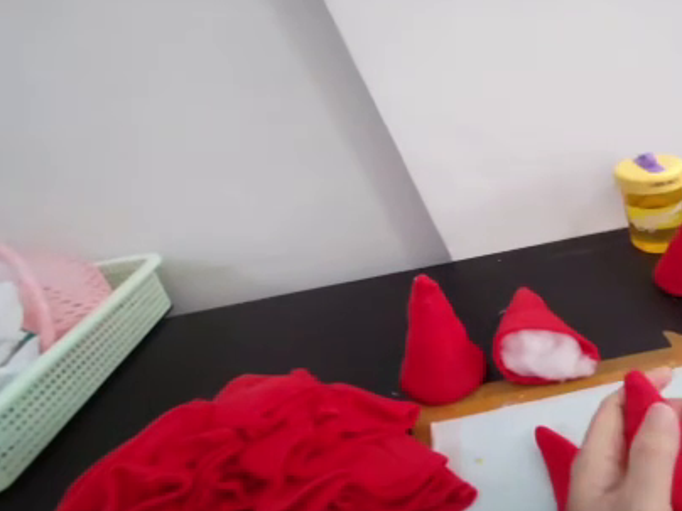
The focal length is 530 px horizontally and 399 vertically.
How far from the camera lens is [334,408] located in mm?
486

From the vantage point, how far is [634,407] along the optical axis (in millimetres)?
268

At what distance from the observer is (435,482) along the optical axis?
425mm

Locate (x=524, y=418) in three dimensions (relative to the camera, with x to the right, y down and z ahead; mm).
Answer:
(155, 186, 462)

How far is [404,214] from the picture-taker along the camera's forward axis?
0.696 metres

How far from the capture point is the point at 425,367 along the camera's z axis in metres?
0.515

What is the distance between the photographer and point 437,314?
49.0 centimetres

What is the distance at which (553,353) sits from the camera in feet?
1.484

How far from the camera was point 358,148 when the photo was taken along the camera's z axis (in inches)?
25.32

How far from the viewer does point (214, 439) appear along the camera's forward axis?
45.8 centimetres
